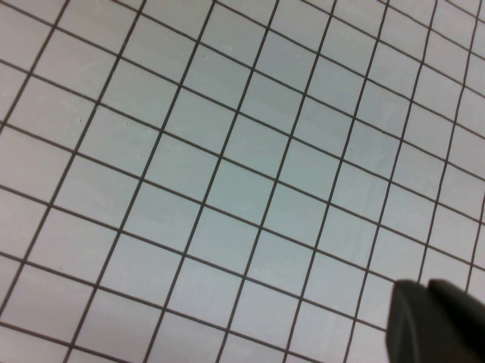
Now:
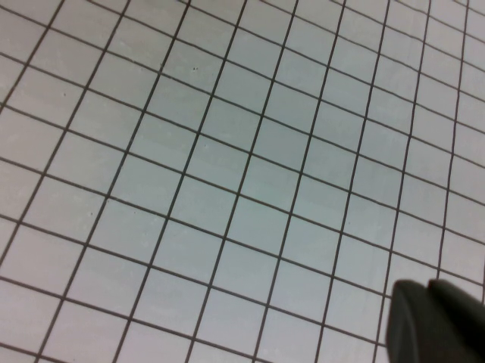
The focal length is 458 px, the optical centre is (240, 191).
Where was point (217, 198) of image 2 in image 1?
[214, 114]
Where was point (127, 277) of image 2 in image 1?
[117, 189]
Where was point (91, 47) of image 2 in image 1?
out of view
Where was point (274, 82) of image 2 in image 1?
out of view
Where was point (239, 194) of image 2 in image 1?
[238, 112]
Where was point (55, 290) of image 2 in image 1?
[42, 196]
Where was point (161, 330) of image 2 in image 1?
[151, 244]
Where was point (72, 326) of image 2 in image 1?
[59, 234]
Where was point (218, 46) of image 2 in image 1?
out of view
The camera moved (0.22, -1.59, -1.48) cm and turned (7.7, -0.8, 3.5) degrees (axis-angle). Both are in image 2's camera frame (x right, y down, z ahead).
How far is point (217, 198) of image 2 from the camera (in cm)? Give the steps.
Same point in image 1: (214, 114)
Lens distortion: small
Without the rotation = (214, 114) rotated by (-7.7, 0.8, -3.5) degrees = (218, 178)
Shift in y = 178 − 198 = -20 px
Pixels from centre = 178 − 191 = -13 px
Depth = (focal length × move down − pixels from centre × move ahead) ÷ shift = (458 × (-1.59) − (-13) × (-1.48)) ÷ (-20) = (-728.22 − 19.24) ÷ (-20) = -747.46 ÷ (-20) = 37.4 cm
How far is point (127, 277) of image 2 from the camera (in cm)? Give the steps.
Same point in image 1: (117, 189)
Lens distortion: small
Without the rotation = (117, 189) rotated by (-7.7, 0.8, -3.5) degrees = (125, 258)
Shift in y = 258 − 277 = -19 px
Pixels from centre = 258 − 191 = 67 px
Depth = (focal length × move down − pixels from centre × move ahead) ÷ shift = (458 × (-1.59) − 67 × (-1.48)) ÷ (-19) = (-728.22 − (-99.16)) ÷ (-19) = -629.06 ÷ (-19) = 33.1 cm
